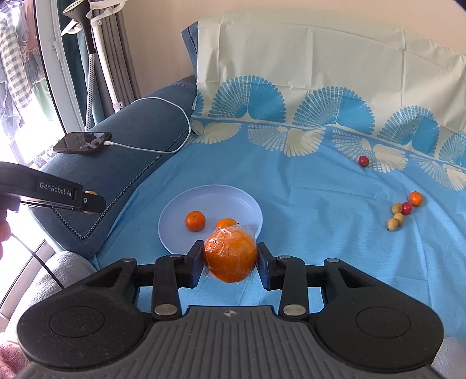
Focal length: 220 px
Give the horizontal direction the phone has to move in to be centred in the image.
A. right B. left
A
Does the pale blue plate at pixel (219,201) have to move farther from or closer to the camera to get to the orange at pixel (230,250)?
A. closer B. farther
A
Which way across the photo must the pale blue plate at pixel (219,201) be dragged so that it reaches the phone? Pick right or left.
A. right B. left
B
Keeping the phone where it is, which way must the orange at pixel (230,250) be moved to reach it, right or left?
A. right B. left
B
